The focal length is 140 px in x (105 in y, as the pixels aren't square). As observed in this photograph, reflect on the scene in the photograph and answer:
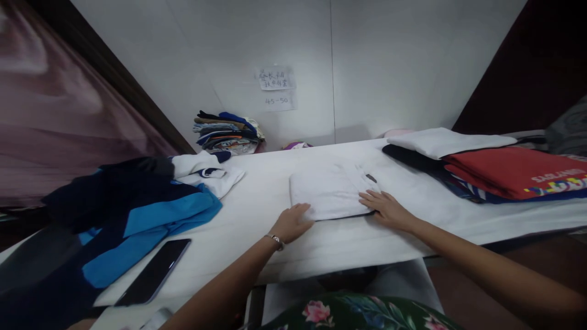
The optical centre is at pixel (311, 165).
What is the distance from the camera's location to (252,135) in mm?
1210

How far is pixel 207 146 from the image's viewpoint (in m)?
1.171

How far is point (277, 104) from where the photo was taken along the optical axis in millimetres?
1293

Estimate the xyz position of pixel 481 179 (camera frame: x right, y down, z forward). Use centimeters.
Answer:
(52.2, 5.9, 43.7)

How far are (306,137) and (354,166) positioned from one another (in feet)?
3.382

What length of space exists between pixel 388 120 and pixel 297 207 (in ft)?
5.650

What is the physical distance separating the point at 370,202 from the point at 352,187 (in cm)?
9.1

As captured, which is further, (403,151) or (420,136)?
(403,151)

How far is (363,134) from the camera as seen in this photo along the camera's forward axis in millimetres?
1747

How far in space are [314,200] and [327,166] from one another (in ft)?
0.795

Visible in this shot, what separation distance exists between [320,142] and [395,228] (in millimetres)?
1400

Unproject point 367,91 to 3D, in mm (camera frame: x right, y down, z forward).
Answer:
(549, -951, 1380)

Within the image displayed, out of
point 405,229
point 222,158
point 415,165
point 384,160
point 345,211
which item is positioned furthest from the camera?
point 222,158

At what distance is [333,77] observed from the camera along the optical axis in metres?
1.247

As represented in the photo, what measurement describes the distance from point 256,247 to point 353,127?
5.480 feet

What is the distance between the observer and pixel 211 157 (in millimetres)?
691

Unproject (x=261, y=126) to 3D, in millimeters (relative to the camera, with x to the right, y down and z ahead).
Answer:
(-486, -506, 1399)

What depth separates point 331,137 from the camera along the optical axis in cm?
166.3

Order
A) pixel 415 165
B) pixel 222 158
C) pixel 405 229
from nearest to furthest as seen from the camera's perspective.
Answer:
pixel 405 229 → pixel 415 165 → pixel 222 158

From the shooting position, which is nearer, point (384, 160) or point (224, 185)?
point (224, 185)

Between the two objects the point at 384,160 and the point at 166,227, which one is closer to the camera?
the point at 166,227

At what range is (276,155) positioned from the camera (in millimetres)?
935

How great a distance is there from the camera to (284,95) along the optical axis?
4.187 ft
